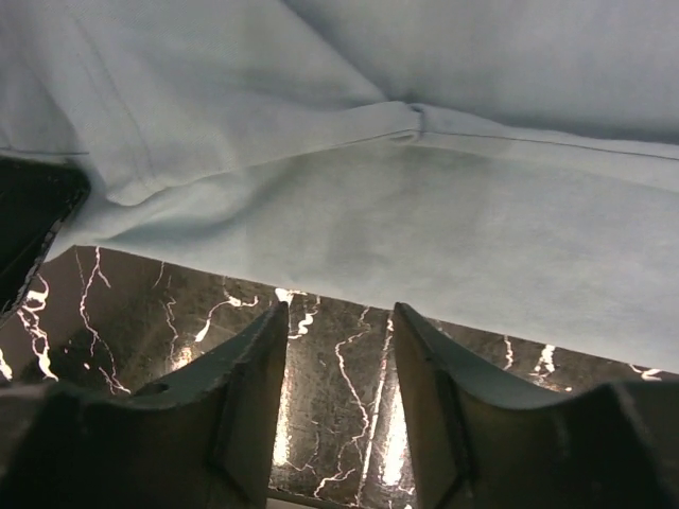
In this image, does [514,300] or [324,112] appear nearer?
[324,112]

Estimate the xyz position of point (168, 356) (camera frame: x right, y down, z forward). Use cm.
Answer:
(-10.2, 5.7, 24.0)

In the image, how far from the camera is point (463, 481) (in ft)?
0.224

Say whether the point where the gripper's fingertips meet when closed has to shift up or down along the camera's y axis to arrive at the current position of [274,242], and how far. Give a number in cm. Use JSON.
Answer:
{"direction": "up", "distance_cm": 2.6}

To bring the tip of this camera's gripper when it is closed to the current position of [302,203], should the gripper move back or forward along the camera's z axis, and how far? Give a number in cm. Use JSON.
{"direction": "forward", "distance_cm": 1.9}

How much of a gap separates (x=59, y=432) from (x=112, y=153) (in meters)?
0.158

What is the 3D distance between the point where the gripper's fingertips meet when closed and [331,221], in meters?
0.041

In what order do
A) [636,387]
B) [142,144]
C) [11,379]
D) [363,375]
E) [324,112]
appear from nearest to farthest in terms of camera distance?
[636,387], [324,112], [142,144], [363,375], [11,379]

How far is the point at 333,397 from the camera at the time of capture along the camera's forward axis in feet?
0.763

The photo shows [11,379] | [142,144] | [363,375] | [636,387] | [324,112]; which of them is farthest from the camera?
[11,379]

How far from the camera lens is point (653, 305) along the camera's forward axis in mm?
170

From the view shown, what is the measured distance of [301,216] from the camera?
0.561 feet

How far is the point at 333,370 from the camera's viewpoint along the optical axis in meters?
0.224

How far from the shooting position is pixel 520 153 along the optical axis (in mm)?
141

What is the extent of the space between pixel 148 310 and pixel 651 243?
239 mm

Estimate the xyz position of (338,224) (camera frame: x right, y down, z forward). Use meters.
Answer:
(-0.002, -0.014, 0.171)

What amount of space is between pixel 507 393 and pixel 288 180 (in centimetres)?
12.1

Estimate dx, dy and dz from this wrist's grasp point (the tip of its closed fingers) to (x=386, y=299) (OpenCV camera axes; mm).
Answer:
(21, -1, 35)

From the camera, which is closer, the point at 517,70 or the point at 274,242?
the point at 517,70

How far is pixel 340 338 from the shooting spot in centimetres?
21.4

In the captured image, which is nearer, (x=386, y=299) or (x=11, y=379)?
(x=386, y=299)

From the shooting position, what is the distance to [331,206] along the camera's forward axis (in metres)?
0.168

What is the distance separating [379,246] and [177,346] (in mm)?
137

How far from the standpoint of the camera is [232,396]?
0.079 metres

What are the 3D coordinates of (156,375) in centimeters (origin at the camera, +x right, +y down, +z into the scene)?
(-11.3, 7.0, 24.8)

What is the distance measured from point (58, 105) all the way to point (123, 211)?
0.050m

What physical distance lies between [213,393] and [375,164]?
0.113 m
